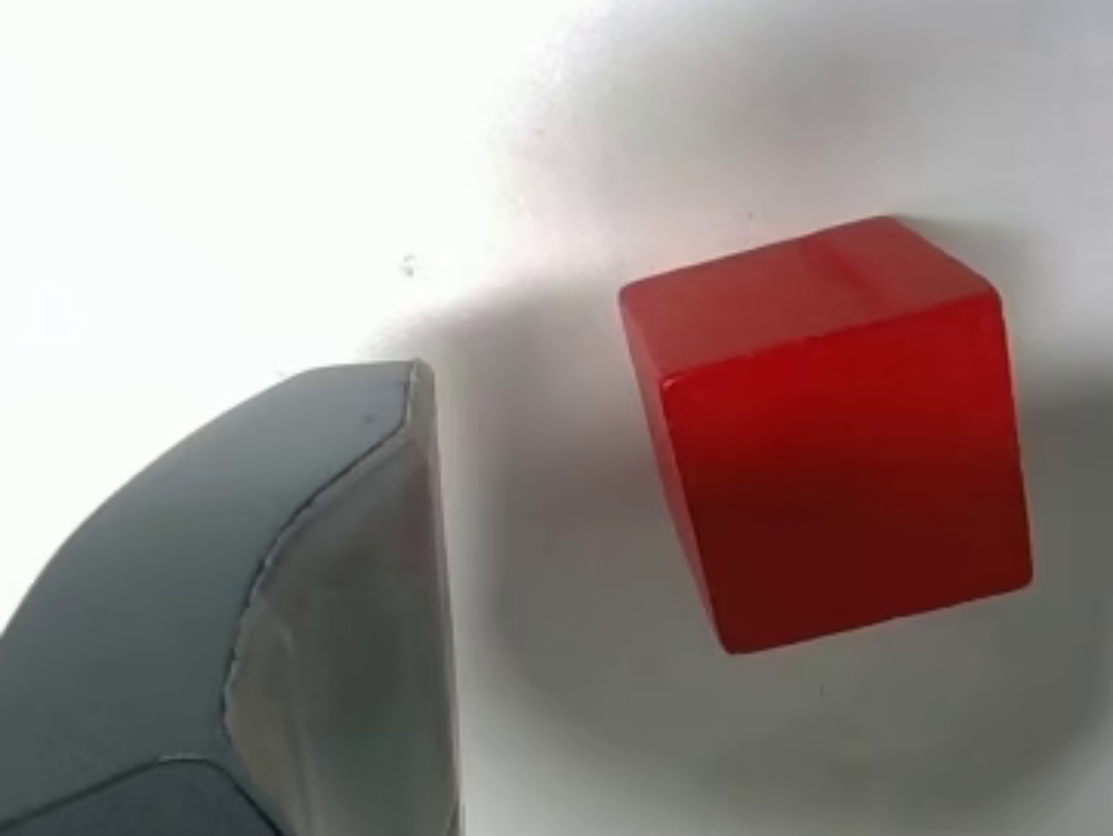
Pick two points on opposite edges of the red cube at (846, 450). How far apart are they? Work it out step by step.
True span ≈ 5.4 cm
Opposite edges: (793, 238), (888, 618)
Apparent span = √((888 − 793)² + (618 − 238)²) = 392 px
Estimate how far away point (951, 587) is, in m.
0.15
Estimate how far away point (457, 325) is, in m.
0.18
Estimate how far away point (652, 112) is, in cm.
16.6
